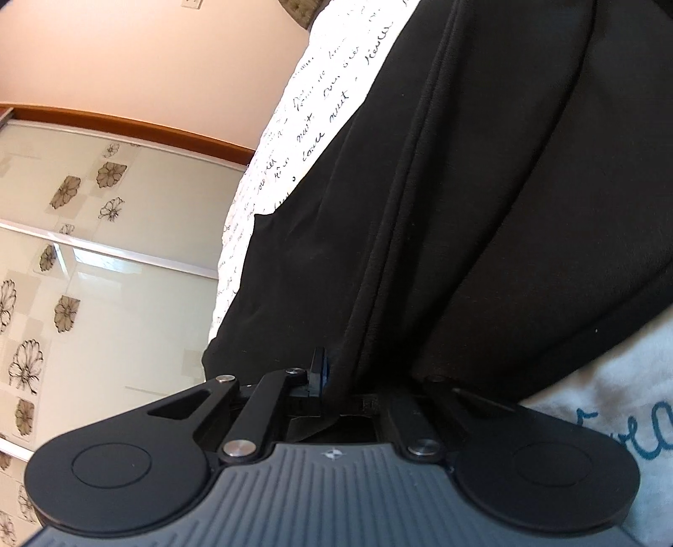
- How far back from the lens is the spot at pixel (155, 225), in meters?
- 1.047 meters
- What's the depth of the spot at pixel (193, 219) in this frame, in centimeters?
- 115.1 centimeters
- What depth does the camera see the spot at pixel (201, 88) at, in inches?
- 45.6 inches
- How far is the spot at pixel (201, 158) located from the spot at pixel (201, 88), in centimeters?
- 35.3 centimeters
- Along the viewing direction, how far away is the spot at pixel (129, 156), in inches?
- 45.3 inches
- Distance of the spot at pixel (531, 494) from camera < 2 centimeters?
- no
